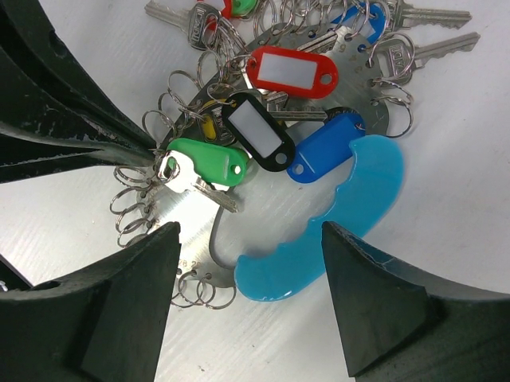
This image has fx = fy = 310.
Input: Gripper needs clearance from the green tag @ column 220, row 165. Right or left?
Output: Right
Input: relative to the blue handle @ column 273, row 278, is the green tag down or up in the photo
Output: Up
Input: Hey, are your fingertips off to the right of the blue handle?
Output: No
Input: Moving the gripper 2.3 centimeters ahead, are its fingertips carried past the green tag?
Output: No
